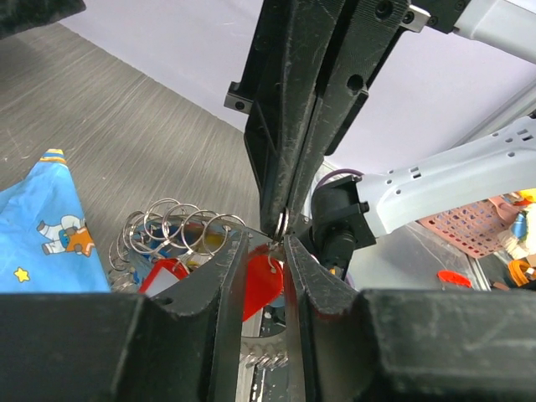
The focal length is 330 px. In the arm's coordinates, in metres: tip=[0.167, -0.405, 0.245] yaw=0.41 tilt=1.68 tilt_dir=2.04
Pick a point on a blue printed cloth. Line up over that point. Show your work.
Blue printed cloth: pixel (48, 255)
Spot straight below the gripper: (137, 387)
Offset right in the image: about -0.113 m
Offset up in the image: about 0.091 m
Image right, in the arm's axes = (cos(yaw), sin(yaw)) = (cos(0.41), sin(0.41)) = (0.917, 0.399)
Image up, in the arm's axes = (-sin(yaw), cos(yaw)) = (-0.399, 0.917)
Move = offset right * image right + offset up * image up = -0.113 * (0.917, 0.399) + 0.091 * (-0.399, 0.917) = (-0.140, 0.038) m
Target = tip + move = (0.167, -0.405) + (-0.140, 0.038) = (0.027, -0.367) m
Length of the move = sqrt((-0.140)^2 + 0.038^2) = 0.145 m
Lined up before the move (within 0.02 m)? 0.145 >= 0.02, so no
